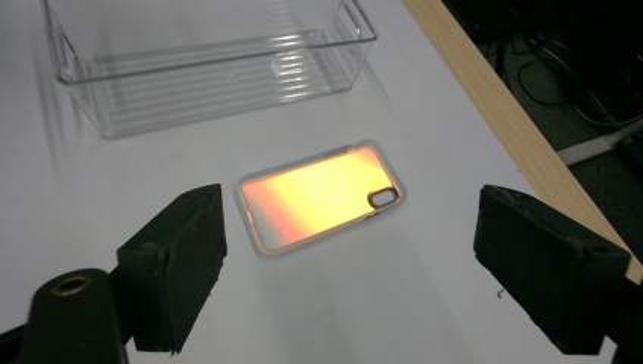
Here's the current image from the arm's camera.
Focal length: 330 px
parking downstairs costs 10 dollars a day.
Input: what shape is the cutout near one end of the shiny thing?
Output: a rounded oval
Input: How far off is the case near column 320, row 197 from whoever took this picture, in millimeters? Reply in plain English.
Output: Estimated at 299 mm.
Input: Give the depth of the spot at column 575, row 59 relative to the camera. Use millimeters. Reply in plain English.
Output: Around 1528 mm.
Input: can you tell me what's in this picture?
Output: a shiny orange and yellow phone case lies on a white table near a clear plastic bin, with black gripper fingers on either side.
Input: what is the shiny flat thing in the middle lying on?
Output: it's lying on the white tabletop.
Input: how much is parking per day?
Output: 10 dollars
